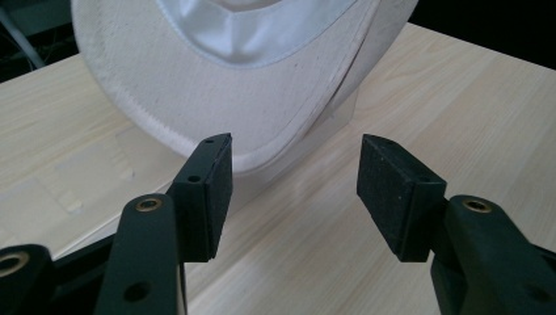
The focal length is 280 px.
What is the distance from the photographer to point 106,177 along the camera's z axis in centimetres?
20.0

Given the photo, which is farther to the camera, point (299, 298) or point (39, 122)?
point (39, 122)

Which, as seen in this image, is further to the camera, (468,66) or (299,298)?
(468,66)

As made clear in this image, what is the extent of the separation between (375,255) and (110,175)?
19.6 centimetres

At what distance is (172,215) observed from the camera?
6.6cm

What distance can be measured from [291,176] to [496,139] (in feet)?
0.63

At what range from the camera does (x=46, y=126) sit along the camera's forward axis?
299 mm

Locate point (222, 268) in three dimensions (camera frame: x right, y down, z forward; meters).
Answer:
(-0.038, 0.078, 0.198)

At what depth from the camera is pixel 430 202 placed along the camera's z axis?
0.07 meters

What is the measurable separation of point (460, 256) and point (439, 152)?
22.0 centimetres

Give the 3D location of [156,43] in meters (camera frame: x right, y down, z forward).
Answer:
(-0.076, -0.072, 0.179)

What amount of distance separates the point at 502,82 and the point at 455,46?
7.9 centimetres

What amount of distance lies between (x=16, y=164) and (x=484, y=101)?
1.530ft

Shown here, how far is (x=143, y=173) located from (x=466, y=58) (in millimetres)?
382

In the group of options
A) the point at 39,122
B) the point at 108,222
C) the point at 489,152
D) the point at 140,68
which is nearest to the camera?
the point at 140,68

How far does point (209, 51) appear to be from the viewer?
0.604ft

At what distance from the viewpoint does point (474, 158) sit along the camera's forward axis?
24.7 centimetres

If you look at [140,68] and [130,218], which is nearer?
[130,218]

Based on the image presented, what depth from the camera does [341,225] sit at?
21.3 centimetres

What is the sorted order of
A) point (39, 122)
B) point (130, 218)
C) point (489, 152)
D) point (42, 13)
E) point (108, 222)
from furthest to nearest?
point (42, 13), point (39, 122), point (489, 152), point (108, 222), point (130, 218)

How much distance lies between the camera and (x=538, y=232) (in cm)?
20.2

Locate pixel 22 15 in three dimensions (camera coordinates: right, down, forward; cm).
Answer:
(-96.8, -54.1, 107.8)

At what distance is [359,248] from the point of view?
7.92 inches
